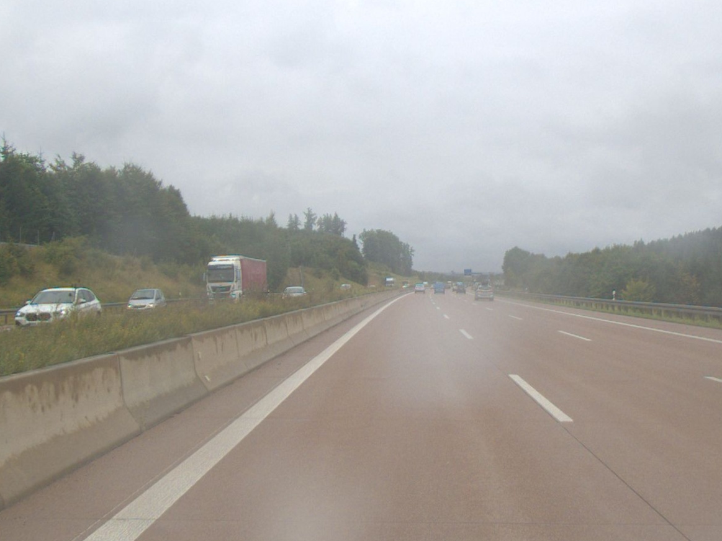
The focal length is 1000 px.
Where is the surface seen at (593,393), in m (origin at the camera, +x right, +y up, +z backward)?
(3.37, -1.70, -14.30)

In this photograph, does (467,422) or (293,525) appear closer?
(293,525)

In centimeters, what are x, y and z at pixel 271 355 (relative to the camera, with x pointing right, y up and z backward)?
(-176, -162, -2002)

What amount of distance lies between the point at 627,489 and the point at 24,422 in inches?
180

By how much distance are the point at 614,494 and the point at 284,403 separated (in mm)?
6425

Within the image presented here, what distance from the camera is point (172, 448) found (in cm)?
943

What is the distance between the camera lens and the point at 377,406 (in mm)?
12710

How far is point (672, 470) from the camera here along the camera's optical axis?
26.8 feet

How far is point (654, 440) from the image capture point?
986 centimetres

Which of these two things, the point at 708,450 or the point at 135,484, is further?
the point at 708,450

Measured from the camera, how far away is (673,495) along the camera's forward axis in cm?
729

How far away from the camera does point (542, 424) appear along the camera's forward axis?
11.0m

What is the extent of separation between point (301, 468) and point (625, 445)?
328 centimetres

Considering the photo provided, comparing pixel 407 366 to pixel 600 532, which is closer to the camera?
pixel 600 532

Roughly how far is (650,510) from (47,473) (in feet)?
14.5

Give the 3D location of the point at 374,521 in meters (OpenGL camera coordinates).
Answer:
(0.08, -1.56, -6.54)

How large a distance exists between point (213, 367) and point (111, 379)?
4.81m

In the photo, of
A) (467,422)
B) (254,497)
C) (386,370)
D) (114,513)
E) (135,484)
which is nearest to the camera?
(114,513)

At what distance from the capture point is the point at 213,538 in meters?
6.04

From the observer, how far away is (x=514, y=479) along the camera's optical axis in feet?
26.0

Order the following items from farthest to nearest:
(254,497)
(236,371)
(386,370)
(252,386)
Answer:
1. (386,370)
2. (236,371)
3. (252,386)
4. (254,497)

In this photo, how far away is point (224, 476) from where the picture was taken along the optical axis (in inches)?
314

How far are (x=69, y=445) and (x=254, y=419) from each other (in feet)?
10.5
